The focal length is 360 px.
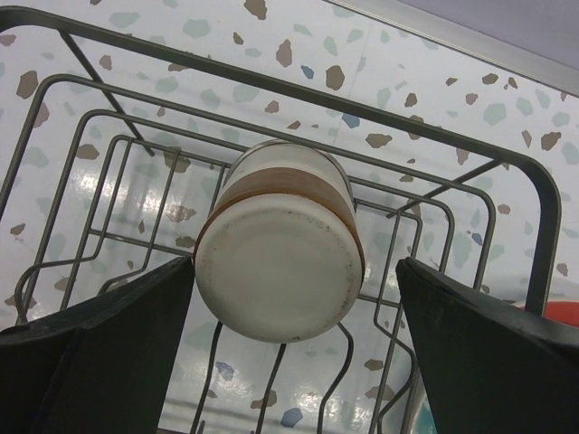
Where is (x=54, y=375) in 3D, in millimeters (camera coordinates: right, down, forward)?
(-44, 28, 64)

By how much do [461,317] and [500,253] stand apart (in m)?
0.213

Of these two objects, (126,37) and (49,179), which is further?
(49,179)

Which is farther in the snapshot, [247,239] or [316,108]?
[316,108]

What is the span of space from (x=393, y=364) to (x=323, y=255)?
0.173 m

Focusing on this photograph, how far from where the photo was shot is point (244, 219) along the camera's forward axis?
12.0 cm

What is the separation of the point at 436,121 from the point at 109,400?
26.8cm

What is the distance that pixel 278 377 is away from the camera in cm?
24.8

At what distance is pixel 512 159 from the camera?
6.07 inches

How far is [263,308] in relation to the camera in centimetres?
13.5

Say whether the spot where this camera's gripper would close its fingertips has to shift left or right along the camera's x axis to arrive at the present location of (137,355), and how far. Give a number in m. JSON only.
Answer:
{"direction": "left", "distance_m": 0.042}

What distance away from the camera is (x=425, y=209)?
0.870 feet

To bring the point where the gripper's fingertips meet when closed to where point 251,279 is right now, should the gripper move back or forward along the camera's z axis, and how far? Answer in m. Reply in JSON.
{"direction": "back", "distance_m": 0.020}

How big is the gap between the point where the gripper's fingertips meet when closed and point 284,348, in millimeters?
123

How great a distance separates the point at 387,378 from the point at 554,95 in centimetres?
25.8

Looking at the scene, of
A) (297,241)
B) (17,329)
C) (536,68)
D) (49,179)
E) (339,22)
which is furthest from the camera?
(536,68)

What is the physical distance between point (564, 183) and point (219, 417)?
1.028ft

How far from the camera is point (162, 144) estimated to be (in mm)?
250

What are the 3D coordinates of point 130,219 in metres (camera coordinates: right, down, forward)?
(-0.114, -0.002, 0.244)

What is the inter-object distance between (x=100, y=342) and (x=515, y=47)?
0.354 metres

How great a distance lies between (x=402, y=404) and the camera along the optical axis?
0.837ft

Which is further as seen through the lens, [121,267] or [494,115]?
[494,115]

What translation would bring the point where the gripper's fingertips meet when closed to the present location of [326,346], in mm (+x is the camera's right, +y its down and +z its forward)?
(22, 70, 103)

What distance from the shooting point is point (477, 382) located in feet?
0.266

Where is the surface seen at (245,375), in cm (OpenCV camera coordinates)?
(-3.6, 10.6, 24.6)

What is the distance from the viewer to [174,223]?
0.811ft

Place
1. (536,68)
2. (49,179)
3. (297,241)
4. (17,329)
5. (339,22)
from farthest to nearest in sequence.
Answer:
1. (536,68)
2. (339,22)
3. (49,179)
4. (297,241)
5. (17,329)
